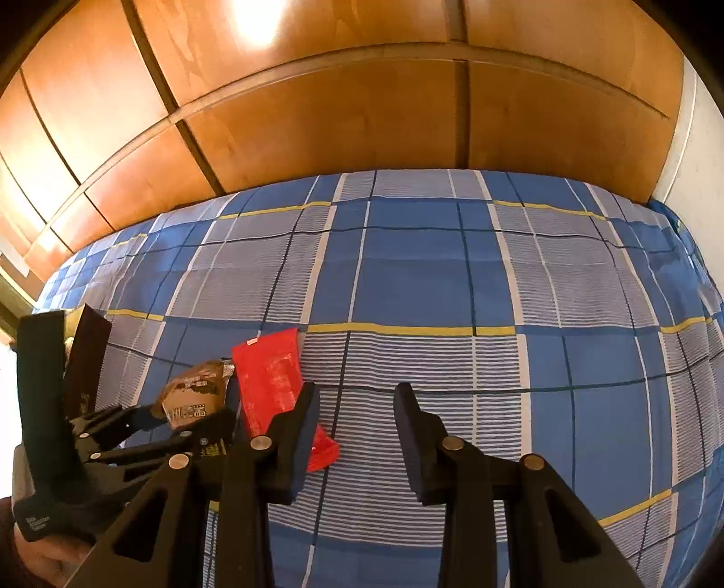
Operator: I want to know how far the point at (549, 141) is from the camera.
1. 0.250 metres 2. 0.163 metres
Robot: 1
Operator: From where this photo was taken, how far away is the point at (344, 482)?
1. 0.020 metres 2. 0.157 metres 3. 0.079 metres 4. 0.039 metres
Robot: 2
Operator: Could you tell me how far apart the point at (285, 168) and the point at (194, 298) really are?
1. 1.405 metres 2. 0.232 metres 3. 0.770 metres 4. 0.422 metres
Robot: 2
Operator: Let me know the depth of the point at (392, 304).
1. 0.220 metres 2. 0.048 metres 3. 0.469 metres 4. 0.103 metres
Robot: 1
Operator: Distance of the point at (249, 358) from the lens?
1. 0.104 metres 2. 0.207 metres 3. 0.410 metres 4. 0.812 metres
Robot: 2
